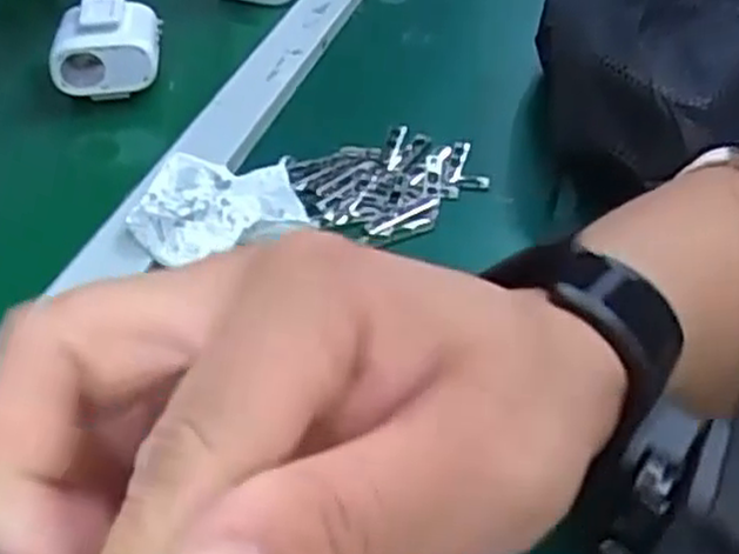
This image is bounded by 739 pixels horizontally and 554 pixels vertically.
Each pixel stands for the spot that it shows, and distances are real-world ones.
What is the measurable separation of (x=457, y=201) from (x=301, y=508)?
36.3cm

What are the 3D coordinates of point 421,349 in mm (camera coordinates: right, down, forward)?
(8, 12, 153)

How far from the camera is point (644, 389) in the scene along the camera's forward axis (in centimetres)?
20.8

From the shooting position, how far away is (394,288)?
0.519 feet

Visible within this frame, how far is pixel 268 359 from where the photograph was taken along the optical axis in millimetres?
142

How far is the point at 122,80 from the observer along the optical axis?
0.54m

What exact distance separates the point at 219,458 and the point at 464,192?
369 millimetres

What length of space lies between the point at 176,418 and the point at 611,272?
127 mm

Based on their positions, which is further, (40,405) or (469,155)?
(469,155)

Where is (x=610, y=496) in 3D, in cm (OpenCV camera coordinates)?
(5.4, 5.0, 21.2)

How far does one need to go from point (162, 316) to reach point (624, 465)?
0.11 metres

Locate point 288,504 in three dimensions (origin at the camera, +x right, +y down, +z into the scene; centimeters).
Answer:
(-1.2, 3.3, 12.9)

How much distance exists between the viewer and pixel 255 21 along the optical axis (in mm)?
683

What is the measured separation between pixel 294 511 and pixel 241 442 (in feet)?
0.05

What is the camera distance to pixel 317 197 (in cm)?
47.7

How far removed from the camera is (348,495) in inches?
5.23

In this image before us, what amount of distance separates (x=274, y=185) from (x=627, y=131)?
0.18m

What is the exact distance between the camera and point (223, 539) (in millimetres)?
122

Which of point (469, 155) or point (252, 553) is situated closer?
point (252, 553)

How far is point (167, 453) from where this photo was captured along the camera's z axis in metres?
0.13
